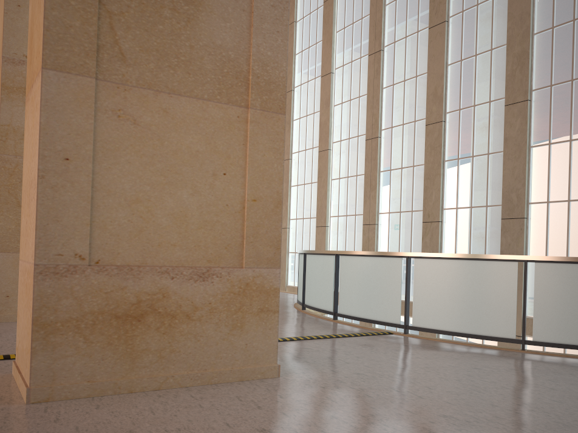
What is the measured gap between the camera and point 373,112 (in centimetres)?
2212

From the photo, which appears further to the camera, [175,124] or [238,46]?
[238,46]

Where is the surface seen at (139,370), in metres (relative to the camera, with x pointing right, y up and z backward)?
(-1.73, -1.79, -6.11)

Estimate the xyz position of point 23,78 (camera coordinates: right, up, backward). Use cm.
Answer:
(-569, 295, -1164)

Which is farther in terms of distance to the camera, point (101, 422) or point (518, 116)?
point (518, 116)

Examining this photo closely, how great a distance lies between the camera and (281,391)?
6332mm

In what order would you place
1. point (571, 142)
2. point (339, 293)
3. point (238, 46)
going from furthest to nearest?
point (571, 142), point (339, 293), point (238, 46)

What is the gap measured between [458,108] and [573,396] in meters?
13.6

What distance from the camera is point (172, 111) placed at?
6496 mm

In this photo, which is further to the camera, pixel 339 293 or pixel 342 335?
pixel 339 293

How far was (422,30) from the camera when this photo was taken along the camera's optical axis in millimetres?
20331

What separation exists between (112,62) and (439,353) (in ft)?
22.8

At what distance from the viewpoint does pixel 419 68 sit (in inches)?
800

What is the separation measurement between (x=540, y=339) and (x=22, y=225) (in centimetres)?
873

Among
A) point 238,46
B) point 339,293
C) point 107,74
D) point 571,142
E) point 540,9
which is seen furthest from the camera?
point 540,9

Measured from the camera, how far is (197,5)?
265 inches

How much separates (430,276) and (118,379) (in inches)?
278

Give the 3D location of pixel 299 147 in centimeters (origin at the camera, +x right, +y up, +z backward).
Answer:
(50, 341, -2697)

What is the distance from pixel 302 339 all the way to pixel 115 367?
4836mm

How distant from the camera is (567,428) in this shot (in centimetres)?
530

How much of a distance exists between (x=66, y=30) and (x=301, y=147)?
2123cm

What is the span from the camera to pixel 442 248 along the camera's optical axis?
18.7m

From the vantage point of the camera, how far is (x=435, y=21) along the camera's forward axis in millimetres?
19641
